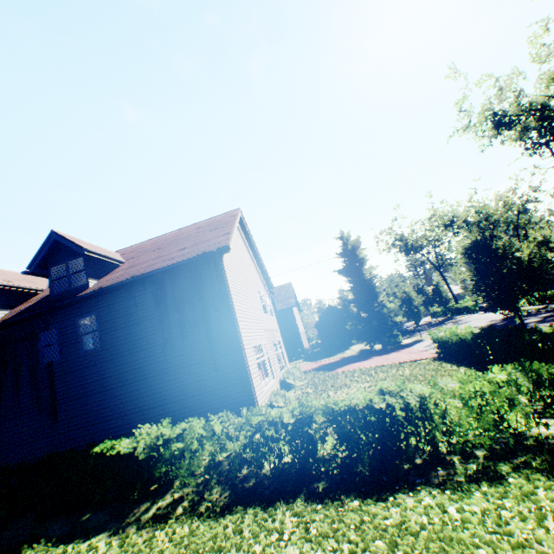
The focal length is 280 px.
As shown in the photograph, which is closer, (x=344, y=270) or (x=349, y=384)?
(x=349, y=384)

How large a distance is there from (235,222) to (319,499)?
1215 centimetres

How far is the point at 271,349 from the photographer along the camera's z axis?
1592 cm

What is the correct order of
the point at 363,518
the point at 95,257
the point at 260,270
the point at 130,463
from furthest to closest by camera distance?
1. the point at 260,270
2. the point at 95,257
3. the point at 130,463
4. the point at 363,518

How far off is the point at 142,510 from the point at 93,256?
10926mm

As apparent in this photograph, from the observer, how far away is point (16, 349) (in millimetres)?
12656

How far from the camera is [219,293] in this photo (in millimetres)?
11570

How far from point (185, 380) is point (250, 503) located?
6.49 metres

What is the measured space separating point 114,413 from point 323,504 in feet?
32.5

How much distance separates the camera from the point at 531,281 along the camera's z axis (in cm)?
1431

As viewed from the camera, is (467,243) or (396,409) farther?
(467,243)

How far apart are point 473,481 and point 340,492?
2.37 m

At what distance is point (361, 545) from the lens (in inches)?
155

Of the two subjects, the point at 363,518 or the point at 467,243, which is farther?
the point at 467,243

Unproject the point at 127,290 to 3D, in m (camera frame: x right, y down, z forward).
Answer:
(-6.62, 0.60, 12.29)

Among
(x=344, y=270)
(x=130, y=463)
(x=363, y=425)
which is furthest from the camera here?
(x=344, y=270)

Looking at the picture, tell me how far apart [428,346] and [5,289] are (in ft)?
99.4

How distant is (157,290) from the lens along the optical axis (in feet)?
39.5

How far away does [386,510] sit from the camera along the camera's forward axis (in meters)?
4.62

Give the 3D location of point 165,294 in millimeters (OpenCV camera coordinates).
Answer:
(-4800, 766, 11953)

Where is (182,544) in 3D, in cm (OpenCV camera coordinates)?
(-163, 459, 475)

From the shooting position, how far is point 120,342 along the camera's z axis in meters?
11.9

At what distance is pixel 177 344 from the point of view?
37.6ft
